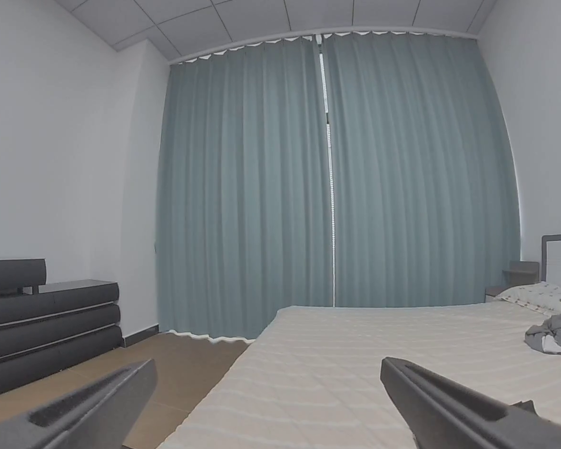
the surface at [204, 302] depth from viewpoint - 208cm
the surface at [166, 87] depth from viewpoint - 239cm
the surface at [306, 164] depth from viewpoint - 203cm
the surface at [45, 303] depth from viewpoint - 109cm
